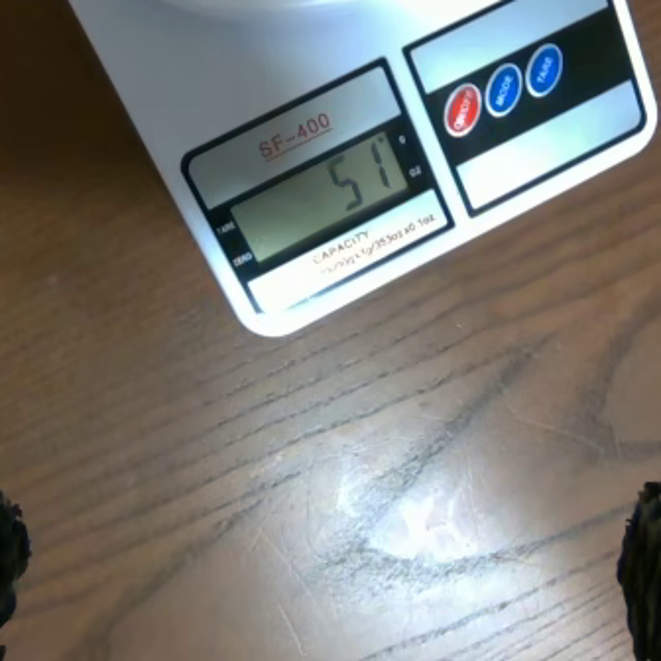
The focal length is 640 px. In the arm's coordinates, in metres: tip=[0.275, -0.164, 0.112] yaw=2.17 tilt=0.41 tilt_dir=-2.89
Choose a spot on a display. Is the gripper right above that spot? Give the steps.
Display: at (319, 197)
Where the gripper would land: (276, 382)
Gap right in the image ≈ 0.010 m
Gap up in the image ≈ 0.060 m
Image right, in the arm's axes = (cos(yaw), sin(yaw)) = (cos(2.17), sin(2.17)) = (-0.564, 0.826)
Image up, in the arm's axes = (-sin(yaw), cos(yaw)) = (-0.826, -0.564)
Move = gap right × image right + gap up × image up = 0.010 × (-0.564, 0.826) + 0.060 × (-0.826, -0.564) = (-0.055, -0.026) m
Target = tip + move = (0.275, -0.164) + (-0.055, -0.026) = (0.220, -0.190) m
Distance to move = √((-0.055)² + (-0.026)²) = 0.061 m
Lined up (within 0.02 m)? 0.061 ≥ 0.02, so no
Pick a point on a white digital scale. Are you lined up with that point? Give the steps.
White digital scale: at (376, 97)
Where the gripper would land: (276, 382)
Gap right in the image ≈ 0.027 m
Gap up in the image ≈ 0.089 m
Image right, in the arm's axes = (cos(yaw), sin(yaw)) = (cos(2.17), sin(2.17)) = (-0.564, 0.826)
Image up, in the arm's axes = (-sin(yaw), cos(yaw)) = (-0.826, -0.564)
Move = gap right × image right + gap up × image up = 0.027 × (-0.564, 0.826) + 0.089 × (-0.826, -0.564) = (-0.089, -0.028) m
Target = tip + move = (0.275, -0.164) + (-0.089, -0.028) = (0.186, -0.192) m
Distance to move = √((-0.089)² + (-0.028)²) = 0.093 m
Lined up (within 0.02 m)? 0.093 ≥ 0.02, so no
